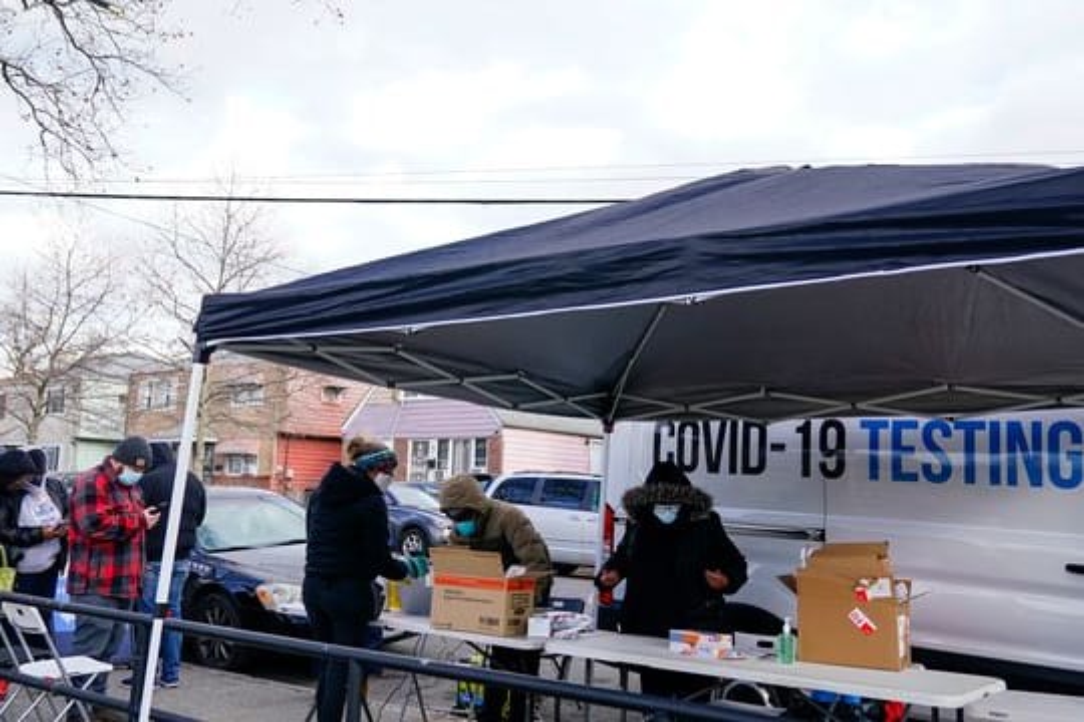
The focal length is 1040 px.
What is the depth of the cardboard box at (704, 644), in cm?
446.9
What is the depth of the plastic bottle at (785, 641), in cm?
436.7
